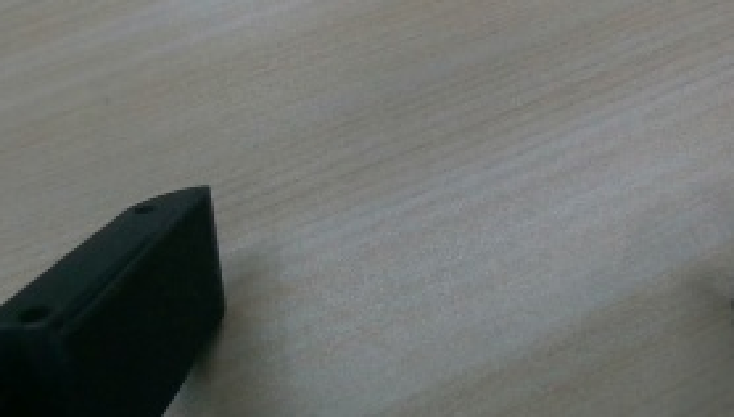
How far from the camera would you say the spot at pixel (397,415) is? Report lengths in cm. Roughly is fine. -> 9 cm
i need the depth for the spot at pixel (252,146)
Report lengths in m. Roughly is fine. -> 0.12 m
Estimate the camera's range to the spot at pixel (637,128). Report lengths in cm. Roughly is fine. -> 11 cm
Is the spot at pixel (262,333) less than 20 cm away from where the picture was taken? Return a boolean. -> True
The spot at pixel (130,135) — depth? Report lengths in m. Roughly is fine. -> 0.12 m
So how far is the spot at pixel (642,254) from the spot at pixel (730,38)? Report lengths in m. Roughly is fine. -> 0.06 m
